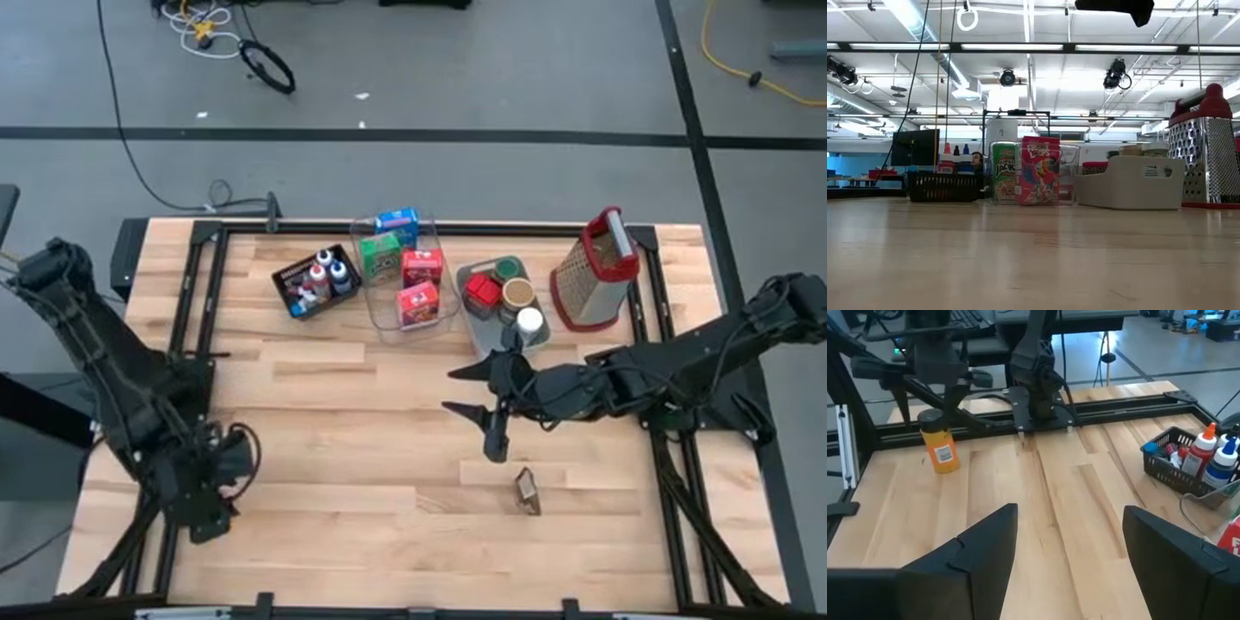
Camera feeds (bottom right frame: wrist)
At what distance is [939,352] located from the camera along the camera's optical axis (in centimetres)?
35.7

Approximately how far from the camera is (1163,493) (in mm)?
459

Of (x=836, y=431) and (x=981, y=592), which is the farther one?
(x=836, y=431)

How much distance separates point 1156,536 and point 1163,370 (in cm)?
348.9

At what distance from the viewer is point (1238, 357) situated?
3243 mm

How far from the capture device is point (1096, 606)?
12.92 inches

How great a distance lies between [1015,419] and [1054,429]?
8.9 cm

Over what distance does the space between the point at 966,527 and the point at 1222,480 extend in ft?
1.28

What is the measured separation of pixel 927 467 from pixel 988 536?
507 mm

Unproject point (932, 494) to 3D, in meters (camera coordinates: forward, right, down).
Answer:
(0.488, -0.172, 0.051)

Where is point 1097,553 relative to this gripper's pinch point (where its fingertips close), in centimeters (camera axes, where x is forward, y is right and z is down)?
(27.4, 7.2, 10.3)

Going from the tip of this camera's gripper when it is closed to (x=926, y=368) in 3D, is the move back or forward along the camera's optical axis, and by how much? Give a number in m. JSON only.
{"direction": "forward", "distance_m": 0.246}

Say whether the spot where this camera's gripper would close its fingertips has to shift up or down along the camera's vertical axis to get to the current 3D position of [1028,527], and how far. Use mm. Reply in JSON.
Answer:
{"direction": "down", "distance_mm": 75}

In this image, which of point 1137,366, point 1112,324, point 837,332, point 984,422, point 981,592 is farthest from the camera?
point 1137,366

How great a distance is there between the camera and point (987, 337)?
3.112ft

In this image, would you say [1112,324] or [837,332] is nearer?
[837,332]

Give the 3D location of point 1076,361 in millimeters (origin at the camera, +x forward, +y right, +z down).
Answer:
(3135, 486, -1163)

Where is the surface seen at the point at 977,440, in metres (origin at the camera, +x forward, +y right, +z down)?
(0.606, -0.117, -0.052)

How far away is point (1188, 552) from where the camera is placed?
0.212 ft

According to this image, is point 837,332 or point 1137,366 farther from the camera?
point 1137,366

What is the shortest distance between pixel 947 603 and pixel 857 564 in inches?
16.70

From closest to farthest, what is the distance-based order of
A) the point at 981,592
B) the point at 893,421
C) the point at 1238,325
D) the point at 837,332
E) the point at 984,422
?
the point at 981,592
the point at 837,332
the point at 984,422
the point at 893,421
the point at 1238,325

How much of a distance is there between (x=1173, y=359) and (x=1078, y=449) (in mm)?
3411

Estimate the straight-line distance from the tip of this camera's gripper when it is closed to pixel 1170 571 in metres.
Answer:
0.04

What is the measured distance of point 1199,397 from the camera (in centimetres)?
254.5

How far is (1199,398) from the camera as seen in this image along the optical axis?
2.54 metres

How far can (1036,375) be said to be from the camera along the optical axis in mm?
537
